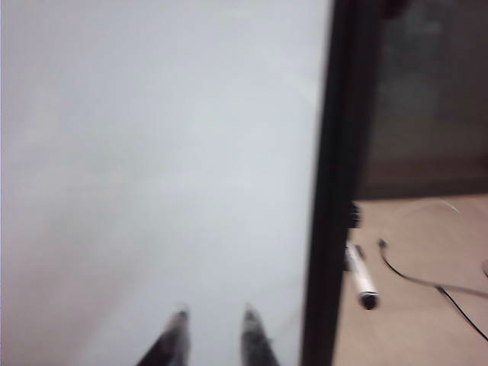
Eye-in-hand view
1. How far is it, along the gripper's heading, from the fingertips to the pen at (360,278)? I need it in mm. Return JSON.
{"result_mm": 168}
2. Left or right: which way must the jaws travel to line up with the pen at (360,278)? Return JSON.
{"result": "right"}
